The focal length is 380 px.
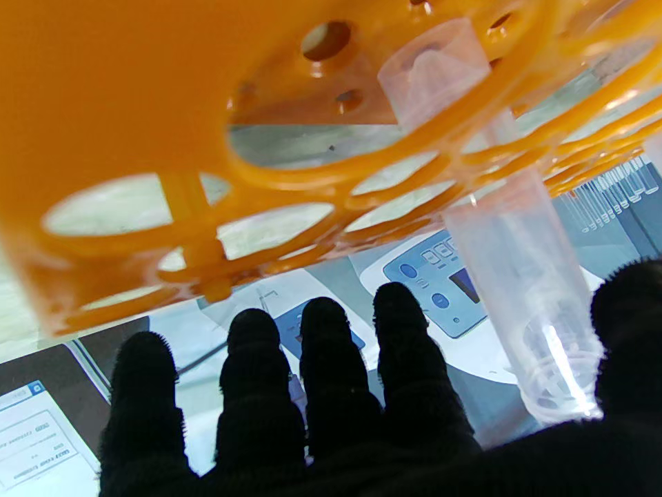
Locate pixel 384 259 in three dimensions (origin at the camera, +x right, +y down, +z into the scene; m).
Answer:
(0.088, 0.018, 0.611)

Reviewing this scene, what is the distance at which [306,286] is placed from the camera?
1.799ft

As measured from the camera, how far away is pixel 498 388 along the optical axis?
0.587 meters

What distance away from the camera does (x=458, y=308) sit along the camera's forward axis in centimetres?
62.1

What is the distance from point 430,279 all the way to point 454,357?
128mm

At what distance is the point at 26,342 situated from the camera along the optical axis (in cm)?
28.1

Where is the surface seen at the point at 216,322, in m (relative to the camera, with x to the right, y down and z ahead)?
(-0.149, 0.097, 0.497)

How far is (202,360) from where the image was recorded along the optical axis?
18.76 inches

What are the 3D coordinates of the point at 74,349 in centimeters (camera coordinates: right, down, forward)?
(-29.1, 11.5, 43.7)

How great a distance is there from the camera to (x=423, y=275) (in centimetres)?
62.5

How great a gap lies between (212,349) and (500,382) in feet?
1.456

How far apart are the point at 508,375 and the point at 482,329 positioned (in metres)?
0.083

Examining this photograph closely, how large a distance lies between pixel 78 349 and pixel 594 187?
1.144 meters

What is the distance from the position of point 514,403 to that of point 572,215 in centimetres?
50.9

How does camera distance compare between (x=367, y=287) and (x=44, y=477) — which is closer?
(x=44, y=477)

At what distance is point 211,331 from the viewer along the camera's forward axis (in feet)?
1.612

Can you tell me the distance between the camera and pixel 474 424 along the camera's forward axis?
0.554 m

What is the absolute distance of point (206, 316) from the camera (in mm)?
496
